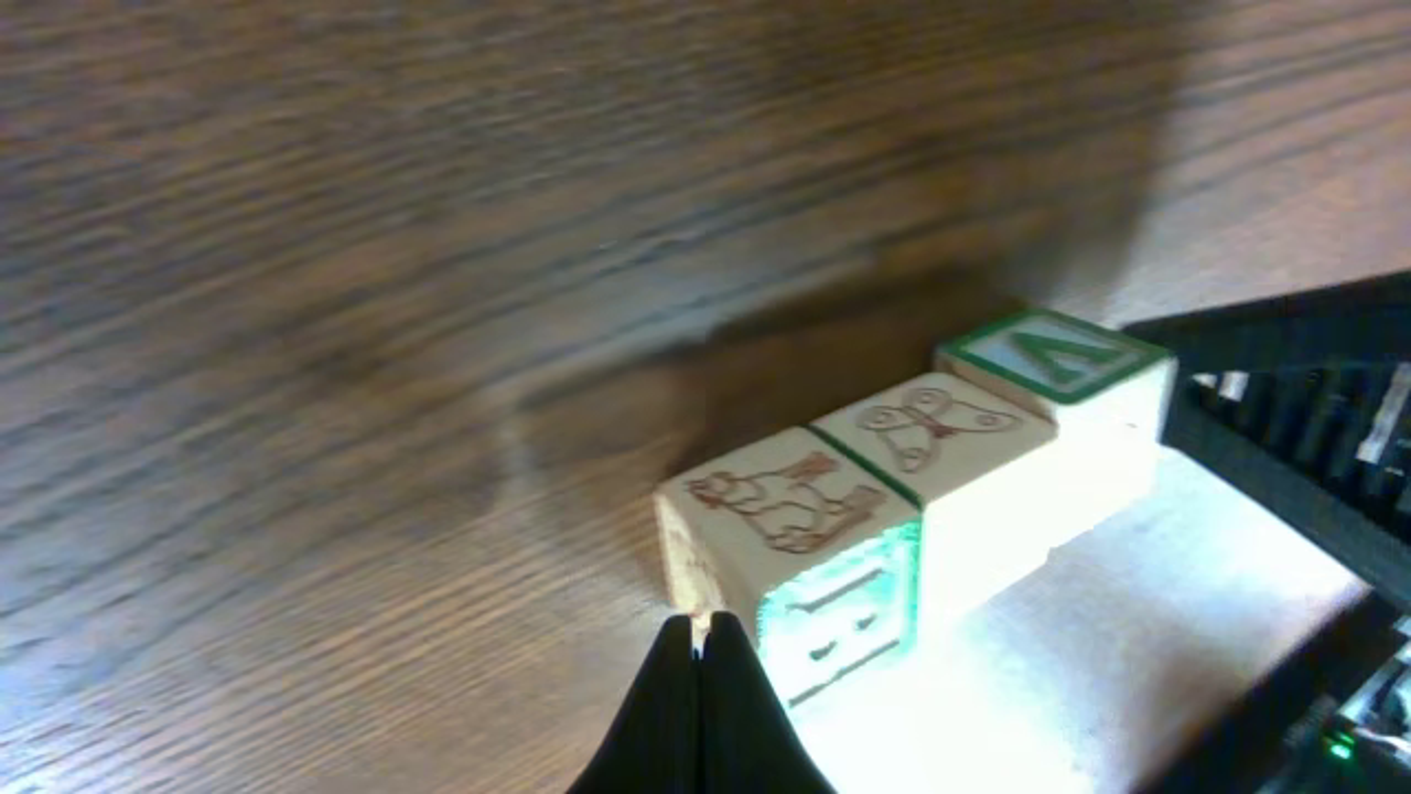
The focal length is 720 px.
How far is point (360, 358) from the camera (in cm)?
8.6
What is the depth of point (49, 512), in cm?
7.6
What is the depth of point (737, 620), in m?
0.090
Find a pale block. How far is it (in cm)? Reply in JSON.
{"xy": [790, 532], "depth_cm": 10.1}
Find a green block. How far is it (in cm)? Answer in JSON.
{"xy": [1041, 349], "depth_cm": 12.9}
